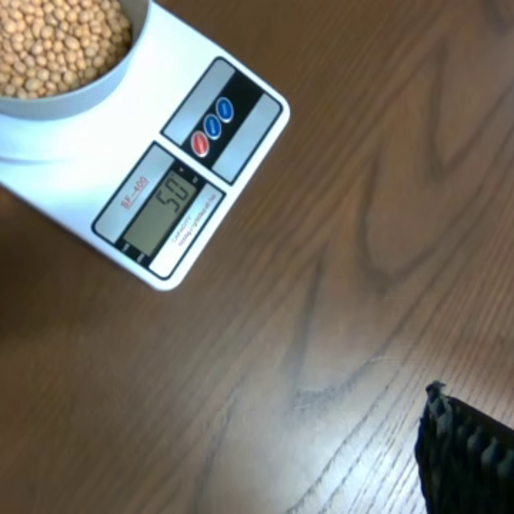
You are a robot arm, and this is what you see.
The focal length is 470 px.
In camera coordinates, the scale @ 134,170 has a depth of 10.9 inches.
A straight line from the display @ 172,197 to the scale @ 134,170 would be 1.1 inches long.
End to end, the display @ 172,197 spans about 2.0 inches.
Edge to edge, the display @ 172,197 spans 0.8 inches.
